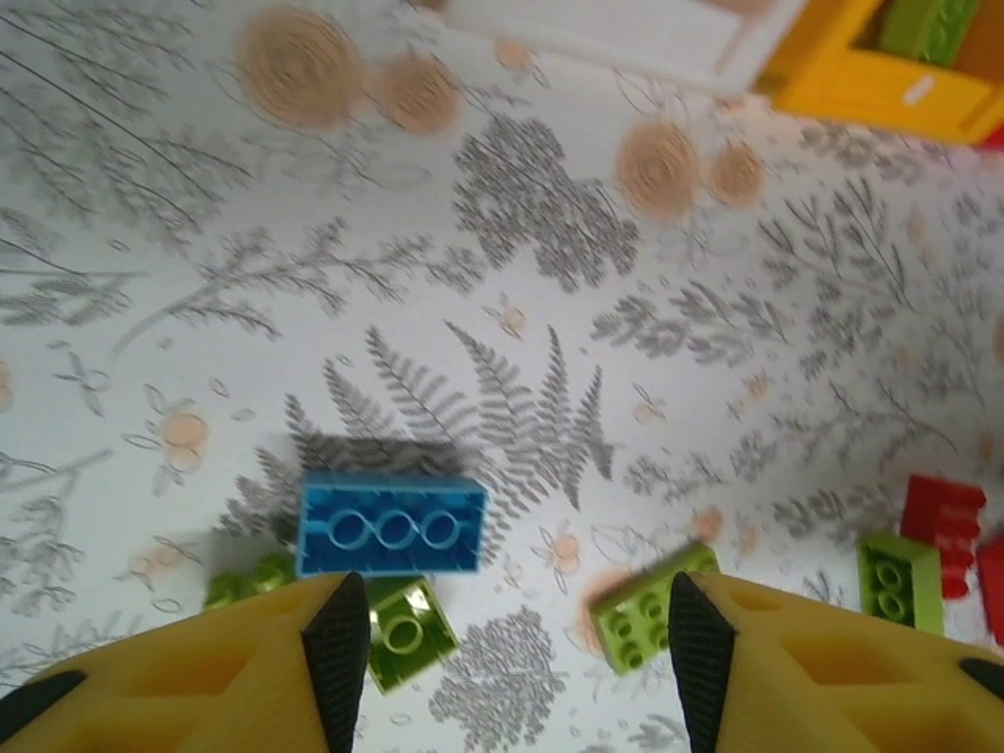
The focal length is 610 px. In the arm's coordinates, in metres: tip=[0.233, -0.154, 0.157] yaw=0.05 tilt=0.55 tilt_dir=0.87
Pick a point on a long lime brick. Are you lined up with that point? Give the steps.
Long lime brick: pixel (651, 604)
Going straight down, the gripper lands at: (367, 450)
Offset right in the image ≈ 0.117 m
Offset up in the image ≈ -0.075 m
Image right, in the arm's axes = (cos(yaw), sin(yaw)) = (cos(0.05), sin(0.05)) = (0.999, 0.050)
Image up, in the arm's axes = (-sin(yaw), cos(yaw)) = (-0.050, 0.999)
Move = offset right × image right + offset up × image up = 0.117 × (0.999, 0.050) + (-0.075) × (-0.050, 0.999) = (0.121, -0.069) m
Goal = tip + move = (0.233, -0.154) + (0.121, -0.069) = (0.354, -0.223) m
Distance to move = √(0.121² + (-0.069)²) = 0.139 m
Lined up (within 0.02 m)? 0.139 ≥ 0.02, so no
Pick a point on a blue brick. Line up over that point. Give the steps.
Blue brick: pixel (392, 526)
Going straight down, the gripper lands at: (367, 450)
Offset right in the image ≈ 0.005 m
Offset up in the image ≈ -0.024 m
Image right, in the arm's axes = (cos(yaw), sin(yaw)) = (cos(0.05), sin(0.05)) = (0.999, 0.050)
Image up, in the arm's axes = (-sin(yaw), cos(yaw)) = (-0.050, 0.999)
Move = offset right × image right + offset up × image up = 0.005 × (0.999, 0.050) + (-0.024) × (-0.050, 0.999) = (0.006, -0.024) m
Goal = tip + move = (0.233, -0.154) + (0.006, -0.024) = (0.239, -0.178) m
Distance to move = √(0.006² + (-0.024)²) = 0.025 m
Lined up to begin with (within 0.02 m)? 0.025 ≥ 0.02, so no
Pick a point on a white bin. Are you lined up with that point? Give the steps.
White bin: pixel (628, 32)
Going straight down, the gripper lands at: (367, 450)
Offset right in the image ≈ 0.087 m
Offset up in the image ≈ 0.147 m
Image right, in the arm's axes = (cos(yaw), sin(yaw)) = (cos(0.05), sin(0.05)) = (0.999, 0.050)
Image up, in the arm's axes = (-sin(yaw), cos(yaw)) = (-0.050, 0.999)
Move = offset right × image right + offset up × image up = 0.087 × (0.999, 0.050) + 0.147 × (-0.050, 0.999) = (0.080, 0.151) m
Goal = tip + move = (0.233, -0.154) + (0.080, 0.151) = (0.313, -0.003) m
Distance to move = √(0.080² + 0.151²) = 0.171 m
Lined up (within 0.02 m)? 0.171 ≥ 0.02, so no
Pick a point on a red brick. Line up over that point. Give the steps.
Red brick: pixel (942, 513)
Going straight down, the gripper lands at: (367, 450)
Offset right in the image ≈ 0.290 m
Offset up in the image ≈ -0.054 m
Image right, in the arm's axes = (cos(yaw), sin(yaw)) = (cos(0.05), sin(0.05)) = (0.999, 0.050)
Image up, in the arm's axes = (-sin(yaw), cos(yaw)) = (-0.050, 0.999)
Move = offset right × image right + offset up × image up = 0.290 × (0.999, 0.050) + (-0.054) × (-0.050, 0.999) = (0.292, -0.039) m
Goal = tip + move = (0.233, -0.154) + (0.292, -0.039) = (0.525, -0.193) m
Distance to move = √(0.292² + (-0.039)²) = 0.295 m
Lined up to begin with (within 0.02 m)? 0.295 ≥ 0.02, so no
